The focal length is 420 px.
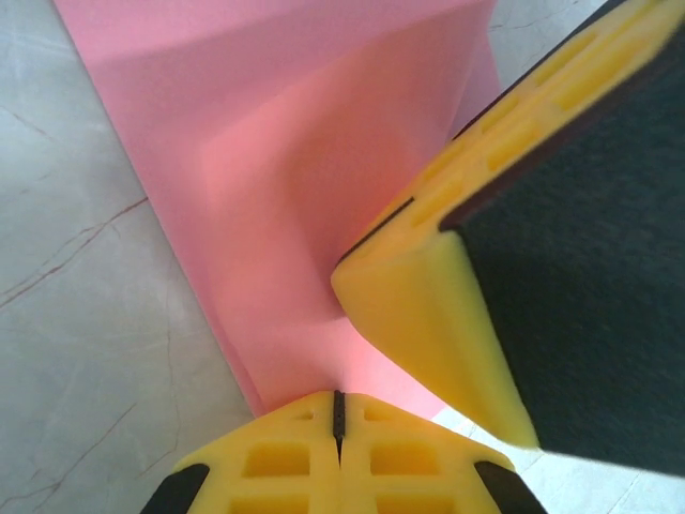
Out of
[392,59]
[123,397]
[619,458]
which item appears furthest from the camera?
[392,59]

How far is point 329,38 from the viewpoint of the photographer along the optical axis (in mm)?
89

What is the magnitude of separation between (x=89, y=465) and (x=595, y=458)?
0.080 meters

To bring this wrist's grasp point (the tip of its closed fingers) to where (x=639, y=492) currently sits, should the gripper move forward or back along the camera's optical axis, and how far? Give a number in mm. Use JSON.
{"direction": "forward", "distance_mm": 73}

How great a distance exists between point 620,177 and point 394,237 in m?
0.030

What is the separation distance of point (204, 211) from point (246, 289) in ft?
0.056

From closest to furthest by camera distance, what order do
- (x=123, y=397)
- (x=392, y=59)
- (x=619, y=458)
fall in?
1. (x=619, y=458)
2. (x=123, y=397)
3. (x=392, y=59)

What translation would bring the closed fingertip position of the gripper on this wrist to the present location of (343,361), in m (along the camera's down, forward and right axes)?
(-0.012, 0.003, 0.001)

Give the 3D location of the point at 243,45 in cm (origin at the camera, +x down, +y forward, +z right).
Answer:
(-4.1, 8.0, -1.8)

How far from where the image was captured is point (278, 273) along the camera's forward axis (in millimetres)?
87

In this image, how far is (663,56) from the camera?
0.121ft

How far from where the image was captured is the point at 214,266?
0.081 metres

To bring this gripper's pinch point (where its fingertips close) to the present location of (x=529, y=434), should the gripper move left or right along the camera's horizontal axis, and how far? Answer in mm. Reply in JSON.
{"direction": "right", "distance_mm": 25}

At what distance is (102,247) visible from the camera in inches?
2.80

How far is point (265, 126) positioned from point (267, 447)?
0.059 m

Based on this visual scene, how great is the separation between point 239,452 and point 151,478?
2.4 cm

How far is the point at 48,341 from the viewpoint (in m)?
0.068

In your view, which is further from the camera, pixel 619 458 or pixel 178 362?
pixel 178 362

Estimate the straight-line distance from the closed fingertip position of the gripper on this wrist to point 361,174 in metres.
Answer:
0.054

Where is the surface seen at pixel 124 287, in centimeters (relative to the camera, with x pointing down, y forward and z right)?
(0.5, 7.3, -3.7)

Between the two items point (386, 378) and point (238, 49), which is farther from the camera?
point (386, 378)

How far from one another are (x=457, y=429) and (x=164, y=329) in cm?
8.3

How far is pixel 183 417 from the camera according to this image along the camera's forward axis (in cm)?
8.0

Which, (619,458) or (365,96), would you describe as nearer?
(619,458)

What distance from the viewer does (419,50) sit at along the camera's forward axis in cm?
10.0

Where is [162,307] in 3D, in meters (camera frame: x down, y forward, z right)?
(0.009, 0.077, -0.032)

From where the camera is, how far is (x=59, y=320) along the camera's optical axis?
0.069 meters
